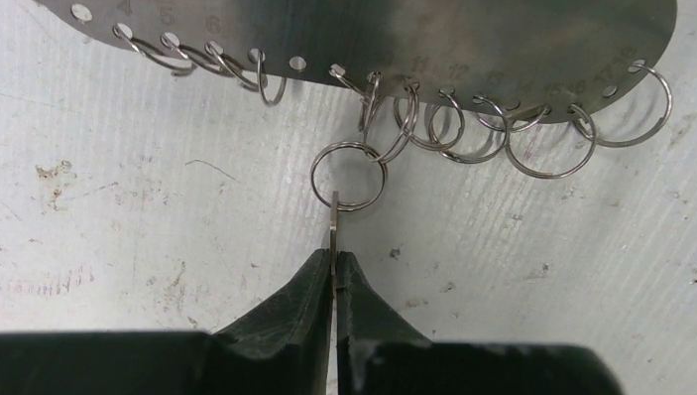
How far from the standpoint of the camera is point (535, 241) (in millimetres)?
139

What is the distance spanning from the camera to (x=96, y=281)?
17.0 centimetres

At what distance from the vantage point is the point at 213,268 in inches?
6.30

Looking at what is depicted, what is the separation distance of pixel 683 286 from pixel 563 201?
50mm

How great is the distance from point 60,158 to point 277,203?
0.268ft

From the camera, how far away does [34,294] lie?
0.177m

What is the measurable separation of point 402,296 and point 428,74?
0.076 meters

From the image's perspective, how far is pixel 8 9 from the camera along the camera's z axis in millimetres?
141

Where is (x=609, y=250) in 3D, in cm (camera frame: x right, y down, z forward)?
(8.4, 1.7, 13.7)

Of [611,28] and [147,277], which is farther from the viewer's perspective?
[147,277]

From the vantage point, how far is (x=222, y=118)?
14.2cm

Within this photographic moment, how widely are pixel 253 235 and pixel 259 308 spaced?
0.063 metres

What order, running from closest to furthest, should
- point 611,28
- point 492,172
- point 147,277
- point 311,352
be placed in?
1. point 311,352
2. point 611,28
3. point 492,172
4. point 147,277

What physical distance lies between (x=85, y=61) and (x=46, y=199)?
2.24 inches

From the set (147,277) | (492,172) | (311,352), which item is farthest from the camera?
(147,277)

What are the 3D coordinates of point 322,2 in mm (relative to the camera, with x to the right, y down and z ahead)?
(-7, -54, 121)

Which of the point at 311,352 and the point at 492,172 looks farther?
the point at 492,172

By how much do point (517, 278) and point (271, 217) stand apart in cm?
8.7

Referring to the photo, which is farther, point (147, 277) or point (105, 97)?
point (147, 277)

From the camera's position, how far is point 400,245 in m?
0.146

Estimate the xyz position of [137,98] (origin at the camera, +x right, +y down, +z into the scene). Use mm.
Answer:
(-71, -33, 144)

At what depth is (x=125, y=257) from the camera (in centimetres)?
16.4

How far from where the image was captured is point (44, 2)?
136 millimetres
